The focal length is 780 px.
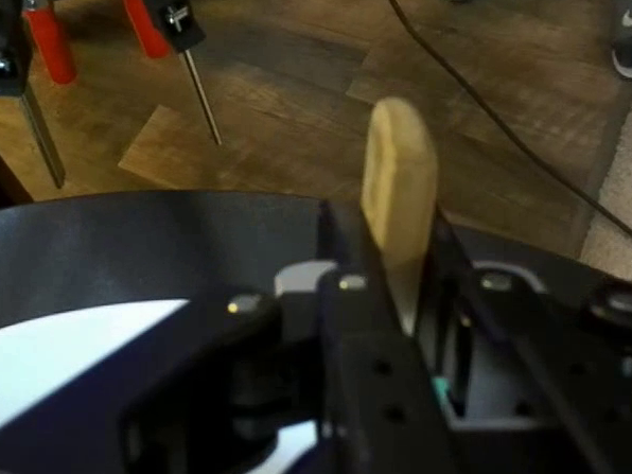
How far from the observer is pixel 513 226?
1.304 metres

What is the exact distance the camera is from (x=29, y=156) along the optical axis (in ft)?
4.672

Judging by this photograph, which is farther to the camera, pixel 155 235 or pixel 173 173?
pixel 173 173

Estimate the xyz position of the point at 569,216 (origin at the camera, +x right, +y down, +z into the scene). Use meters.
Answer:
(0.409, -0.035, 1.309)

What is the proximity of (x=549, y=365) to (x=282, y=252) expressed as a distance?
0.355 meters

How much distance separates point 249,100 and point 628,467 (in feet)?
4.623

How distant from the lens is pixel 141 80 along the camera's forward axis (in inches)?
58.67

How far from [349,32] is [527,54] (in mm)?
336

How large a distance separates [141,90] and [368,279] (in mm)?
1424

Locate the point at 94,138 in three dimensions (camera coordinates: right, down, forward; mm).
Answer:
(-418, -186, 1430)

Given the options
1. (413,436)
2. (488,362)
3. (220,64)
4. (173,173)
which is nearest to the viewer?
(413,436)

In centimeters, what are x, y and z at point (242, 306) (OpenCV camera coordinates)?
(-1.1, 1.1, 12.0)

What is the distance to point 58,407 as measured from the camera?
0.313ft

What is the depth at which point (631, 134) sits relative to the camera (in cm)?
137.2

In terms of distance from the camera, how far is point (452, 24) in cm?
151.5

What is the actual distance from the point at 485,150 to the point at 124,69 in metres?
0.708

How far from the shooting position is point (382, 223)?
0.147 meters

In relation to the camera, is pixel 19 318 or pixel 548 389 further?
pixel 19 318

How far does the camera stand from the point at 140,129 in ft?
4.701

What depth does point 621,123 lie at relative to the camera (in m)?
1.390

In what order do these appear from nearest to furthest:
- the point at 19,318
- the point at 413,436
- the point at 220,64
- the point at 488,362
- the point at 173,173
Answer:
1. the point at 413,436
2. the point at 488,362
3. the point at 19,318
4. the point at 173,173
5. the point at 220,64

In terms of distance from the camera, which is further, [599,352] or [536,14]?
[536,14]

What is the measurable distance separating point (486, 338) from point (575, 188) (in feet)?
4.194
